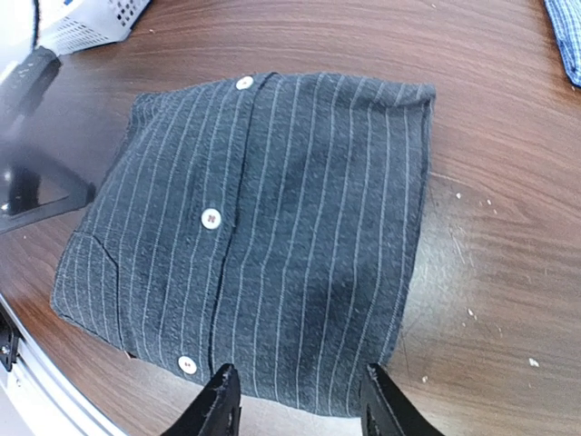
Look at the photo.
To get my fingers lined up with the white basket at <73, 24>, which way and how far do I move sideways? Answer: 28.4 centimetres left
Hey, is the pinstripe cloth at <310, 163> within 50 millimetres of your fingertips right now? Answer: no
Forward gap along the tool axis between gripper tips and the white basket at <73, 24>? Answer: around 27.9 centimetres
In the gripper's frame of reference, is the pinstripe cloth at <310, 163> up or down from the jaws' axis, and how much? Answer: 4.5 centimetres up
